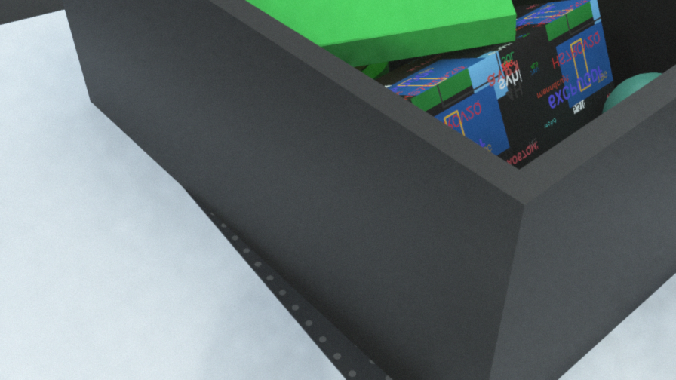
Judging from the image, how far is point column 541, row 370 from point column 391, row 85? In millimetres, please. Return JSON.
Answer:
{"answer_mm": 174}
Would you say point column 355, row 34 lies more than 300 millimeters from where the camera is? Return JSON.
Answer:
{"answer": true}
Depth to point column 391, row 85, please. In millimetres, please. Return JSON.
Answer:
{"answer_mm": 438}
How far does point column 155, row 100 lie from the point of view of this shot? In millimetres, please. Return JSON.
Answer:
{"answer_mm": 496}
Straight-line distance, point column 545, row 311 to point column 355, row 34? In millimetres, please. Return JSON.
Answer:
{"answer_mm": 188}
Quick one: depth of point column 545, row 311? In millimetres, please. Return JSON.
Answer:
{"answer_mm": 339}
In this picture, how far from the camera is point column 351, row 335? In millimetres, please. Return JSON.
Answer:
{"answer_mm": 426}
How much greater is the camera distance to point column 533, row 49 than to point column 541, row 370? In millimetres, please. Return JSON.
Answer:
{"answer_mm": 67}
